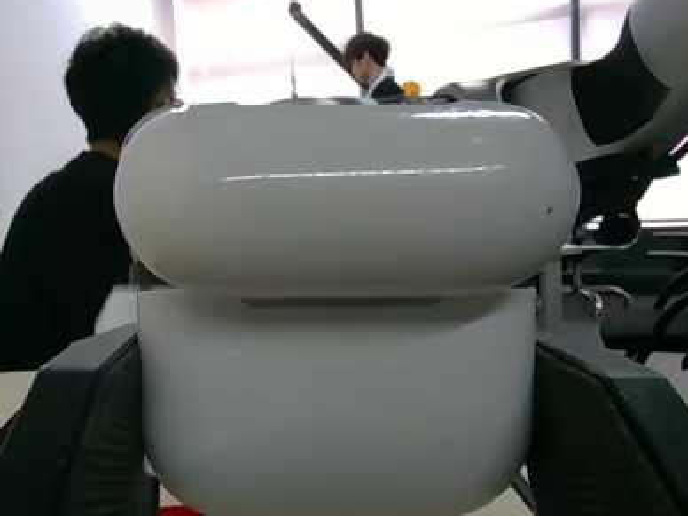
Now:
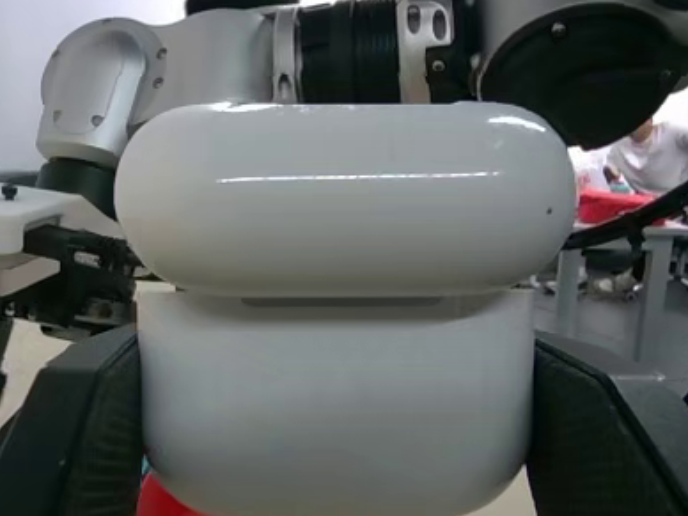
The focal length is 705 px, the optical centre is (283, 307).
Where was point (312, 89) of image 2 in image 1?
hidden
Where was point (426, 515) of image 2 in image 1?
on the gripper
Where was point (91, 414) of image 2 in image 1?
on the gripper
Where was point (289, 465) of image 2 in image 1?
moved
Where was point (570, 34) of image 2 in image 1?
hidden
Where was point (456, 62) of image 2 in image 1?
hidden
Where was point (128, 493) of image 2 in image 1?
on the gripper
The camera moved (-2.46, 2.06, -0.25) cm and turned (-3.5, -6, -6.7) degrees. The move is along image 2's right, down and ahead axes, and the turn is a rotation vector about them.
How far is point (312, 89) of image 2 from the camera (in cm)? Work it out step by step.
Same point in image 1: hidden, so can't triangulate
Estimated depth ≈ 26.7 cm
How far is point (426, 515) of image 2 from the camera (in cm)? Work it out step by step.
Same point in image 1: it moves with the camera, so can't triangulate
Estimated depth ≈ 8.8 cm
